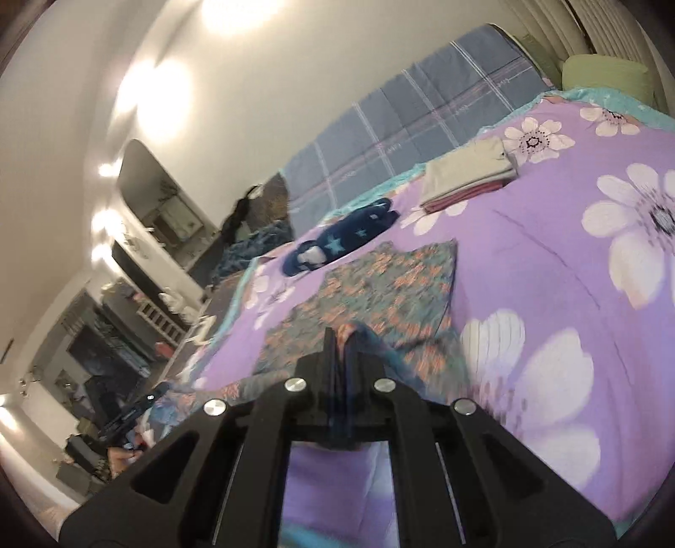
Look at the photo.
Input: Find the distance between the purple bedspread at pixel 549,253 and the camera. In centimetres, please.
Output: 24.1 centimetres
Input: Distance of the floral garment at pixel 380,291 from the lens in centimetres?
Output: 46.0 centimetres
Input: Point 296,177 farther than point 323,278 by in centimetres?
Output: 73.8 centimetres
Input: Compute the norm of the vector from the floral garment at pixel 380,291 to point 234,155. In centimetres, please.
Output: 170.0 centimetres
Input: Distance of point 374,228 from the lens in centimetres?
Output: 67.7 centimetres
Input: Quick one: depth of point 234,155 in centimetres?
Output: 166.0 centimetres
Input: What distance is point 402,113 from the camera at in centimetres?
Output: 101.7 centimetres
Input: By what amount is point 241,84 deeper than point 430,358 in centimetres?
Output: 102.1 centimetres
